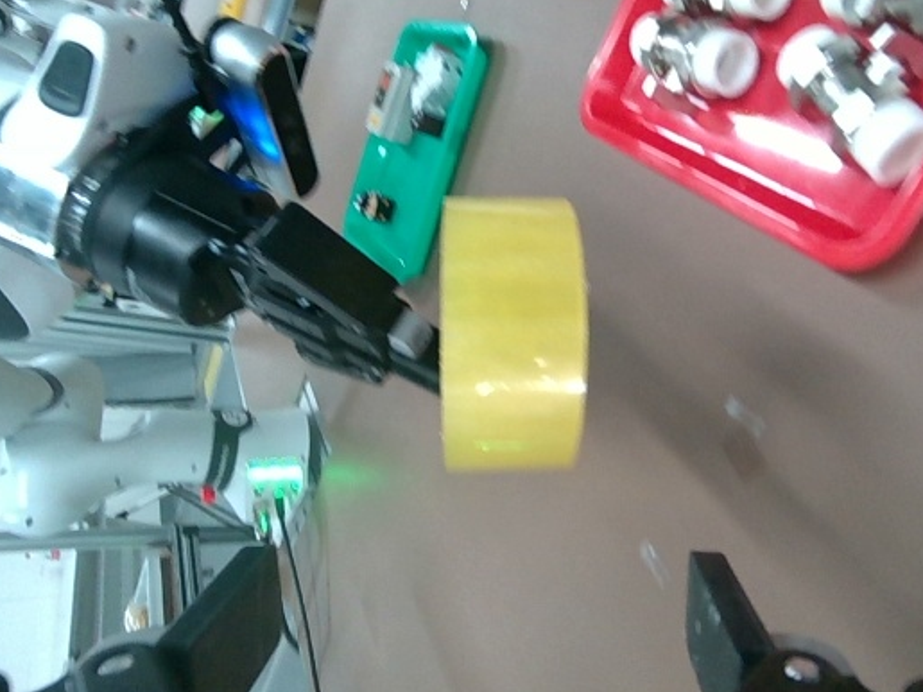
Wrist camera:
(1) State the lateral offset of the plain red tray at pixel (766, 162) with respect to the gripper tips. Don't use digits.
Solution: Right seventeen centimetres
(2) Report the distance the plain red tray at pixel (766, 162) lies ahead of the fingertips along the gripper's heading. Don't use digits.
Solution: Thirty-two centimetres
